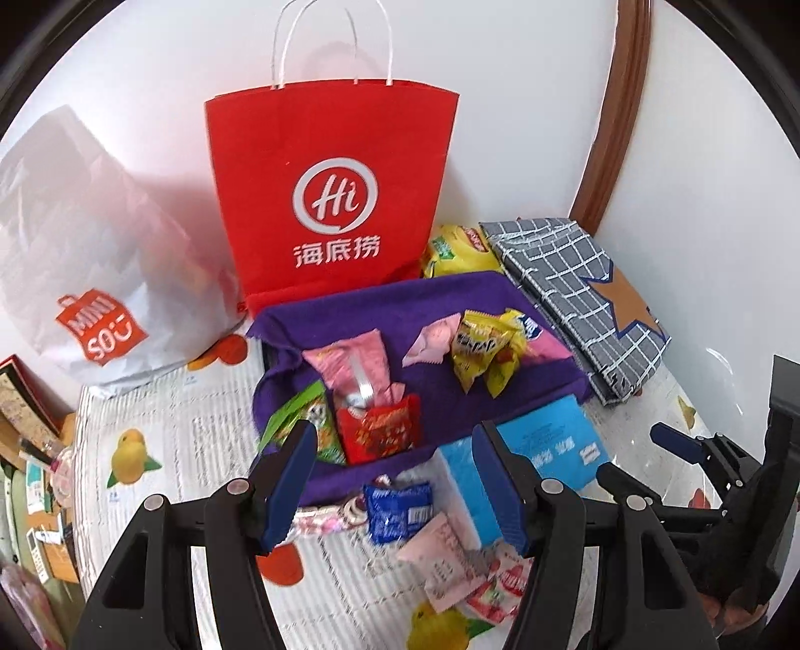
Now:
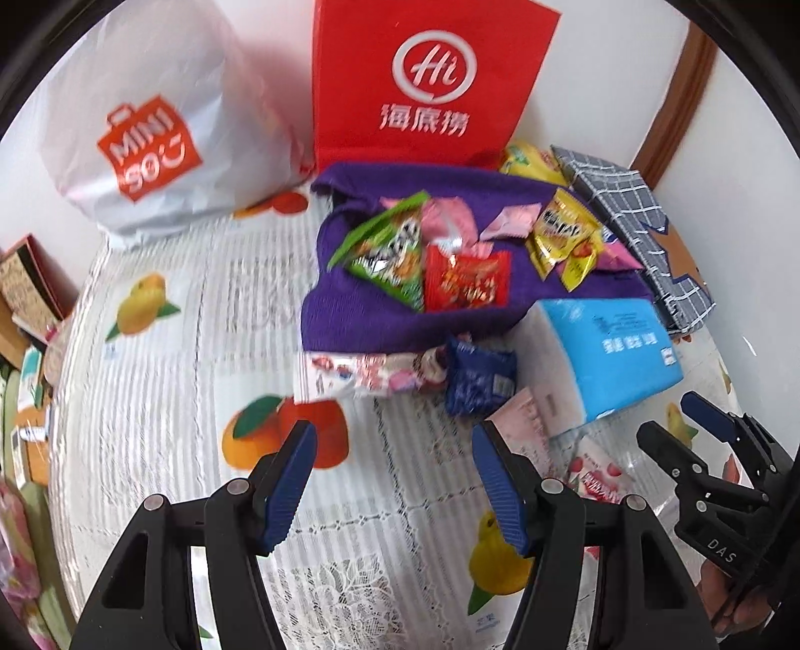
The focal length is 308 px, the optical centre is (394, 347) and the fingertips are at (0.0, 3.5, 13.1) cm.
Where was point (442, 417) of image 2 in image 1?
[371, 542]
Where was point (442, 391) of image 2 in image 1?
[366, 527]
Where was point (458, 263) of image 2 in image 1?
[368, 421]
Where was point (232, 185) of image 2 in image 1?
[179, 346]
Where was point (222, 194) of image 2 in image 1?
[173, 354]
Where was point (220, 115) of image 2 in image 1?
[150, 297]
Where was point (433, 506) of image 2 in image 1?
[372, 606]
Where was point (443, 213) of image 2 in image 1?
[354, 365]
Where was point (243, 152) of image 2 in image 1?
[180, 319]
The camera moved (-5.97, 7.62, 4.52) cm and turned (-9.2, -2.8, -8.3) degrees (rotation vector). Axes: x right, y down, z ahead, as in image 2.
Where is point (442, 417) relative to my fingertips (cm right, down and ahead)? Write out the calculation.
Match in image 1: (371, 542)
Lens distortion: too large to triangulate
Estimated depth ≈ 19.9 cm
Right of the camera = (x - centre x) · depth / focal length = (442 - 394) · 19.9 / 308 = 3.1 cm
Down from the camera = (y - centre y) · depth / focal length = (417 - 347) · 19.9 / 308 = 4.5 cm
Offset = (right, down, depth) - fingertips = (3.1, 4.5, 19.9) - (0.0, 3.5, 13.1) = (3.1, 1.0, 6.8) cm
Is that point where the fingertips would close? no
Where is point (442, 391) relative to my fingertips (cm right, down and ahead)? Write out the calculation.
Match in image 1: (366, 527)
Lens distortion: too large to triangulate
Estimated depth ≈ 20.7 cm
Right of the camera = (x - centre x) · depth / focal length = (442 - 394) · 20.7 / 308 = 3.2 cm
Down from the camera = (y - centre y) · depth / focal length = (391 - 347) · 20.7 / 308 = 3.0 cm
Offset = (right, down, depth) - fingertips = (3.2, 3.0, 20.7) - (0.0, 3.5, 13.1) = (3.2, -0.5, 7.6) cm
Is that point where the fingertips would close? no
